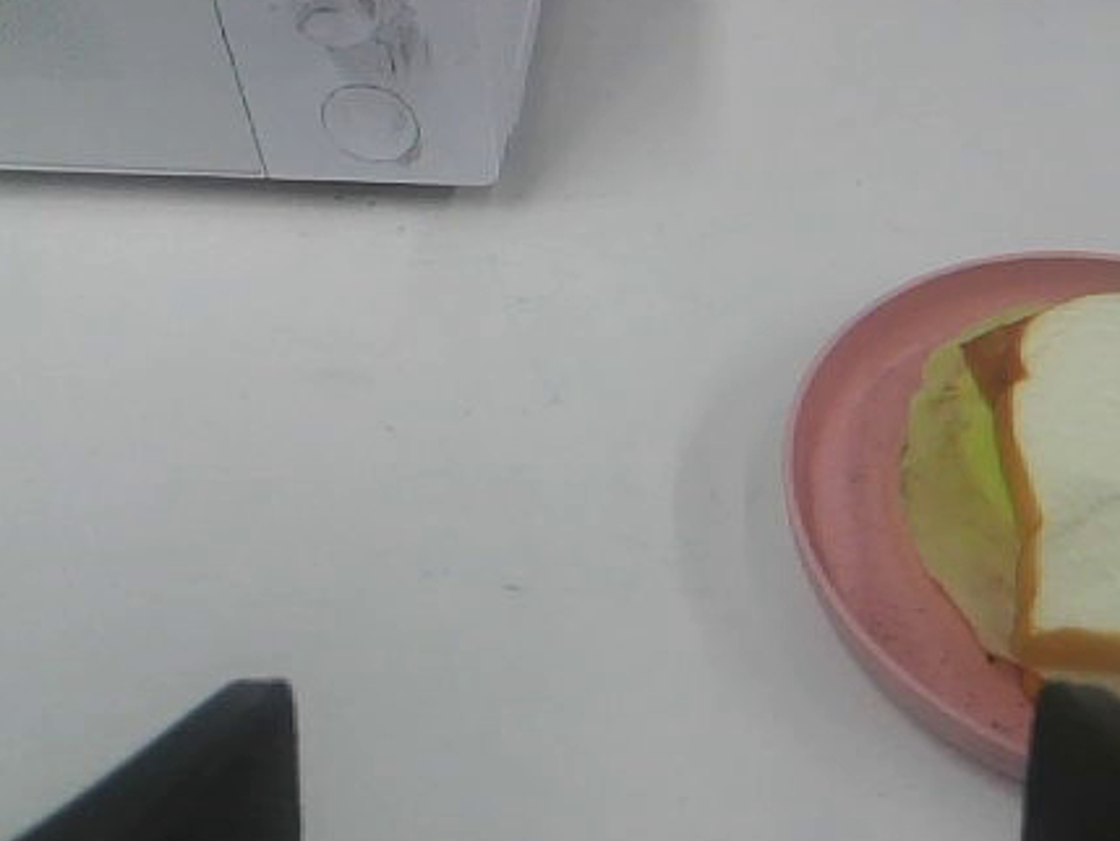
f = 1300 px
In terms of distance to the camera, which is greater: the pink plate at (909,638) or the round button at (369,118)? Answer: round button
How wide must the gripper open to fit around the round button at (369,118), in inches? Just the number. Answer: 1.4
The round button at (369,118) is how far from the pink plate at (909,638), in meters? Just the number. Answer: 0.278
